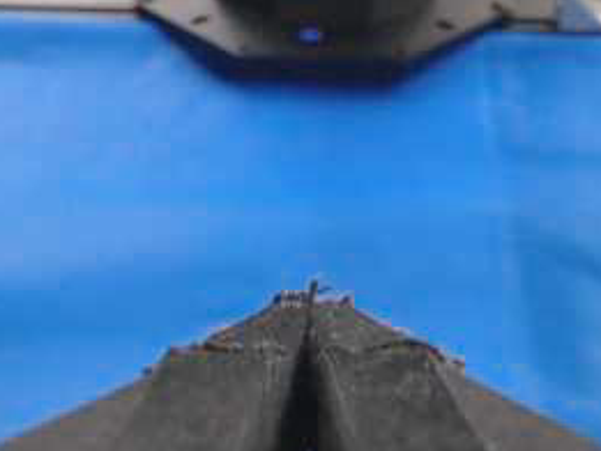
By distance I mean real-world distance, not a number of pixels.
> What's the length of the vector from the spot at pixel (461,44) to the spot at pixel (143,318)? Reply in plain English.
~27.6 cm
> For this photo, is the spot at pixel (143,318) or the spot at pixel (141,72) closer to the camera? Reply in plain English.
Closer: the spot at pixel (143,318)
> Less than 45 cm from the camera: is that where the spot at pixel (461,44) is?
no
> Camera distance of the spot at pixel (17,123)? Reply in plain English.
The camera is 70.3 cm from the spot at pixel (17,123).
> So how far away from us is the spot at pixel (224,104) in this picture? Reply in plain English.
About 72.2 cm.
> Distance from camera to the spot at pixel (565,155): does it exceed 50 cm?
yes
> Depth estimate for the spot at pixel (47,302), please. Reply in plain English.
Looks like 58.8 cm.
